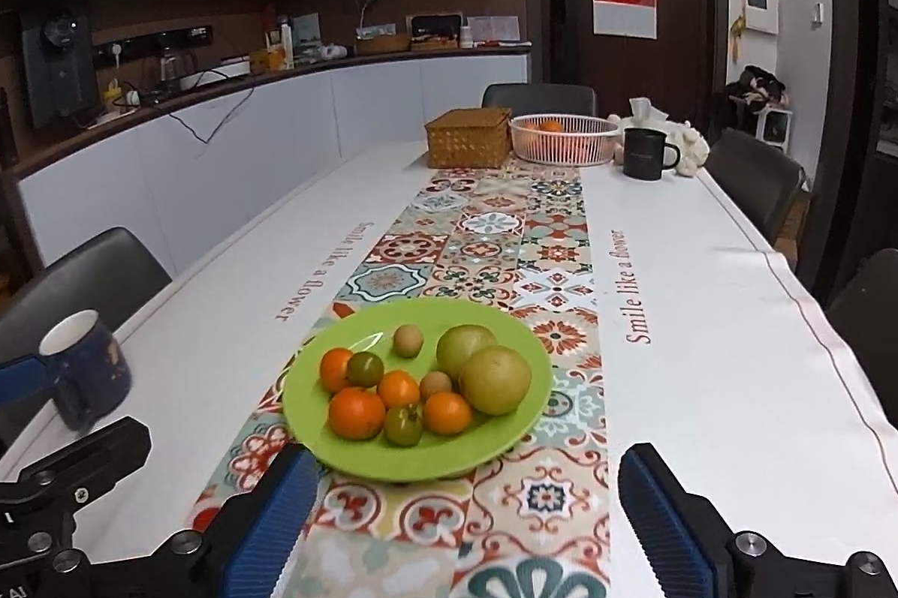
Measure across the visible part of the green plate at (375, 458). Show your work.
Actual span ≈ 21.7 cm
Edges: (283, 409), (551, 369)
Span in pixels = √((551 − 283)² + (409 − 369)²) = 271 px
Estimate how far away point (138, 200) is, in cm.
96.6
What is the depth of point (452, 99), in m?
1.88
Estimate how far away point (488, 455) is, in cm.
29.7
